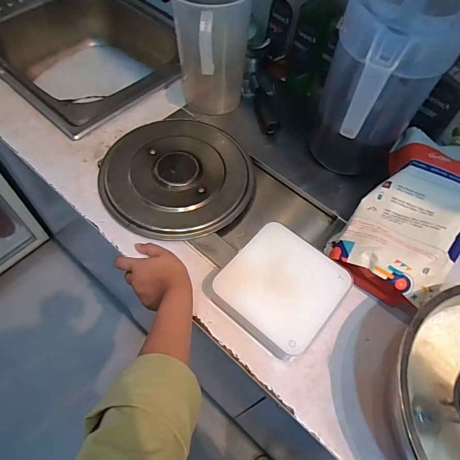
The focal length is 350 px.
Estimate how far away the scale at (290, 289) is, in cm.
51.5
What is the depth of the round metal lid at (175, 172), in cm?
63.1
